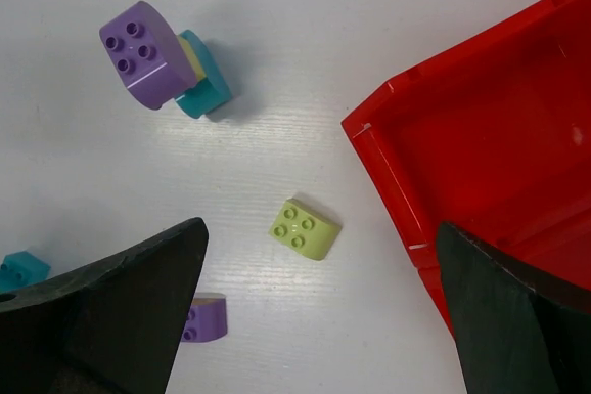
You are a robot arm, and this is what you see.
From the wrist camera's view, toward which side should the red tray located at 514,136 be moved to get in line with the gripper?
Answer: Left.
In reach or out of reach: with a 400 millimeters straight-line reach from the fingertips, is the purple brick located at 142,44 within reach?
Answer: Yes.
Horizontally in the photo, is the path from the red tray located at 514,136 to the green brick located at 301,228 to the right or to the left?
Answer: Left.
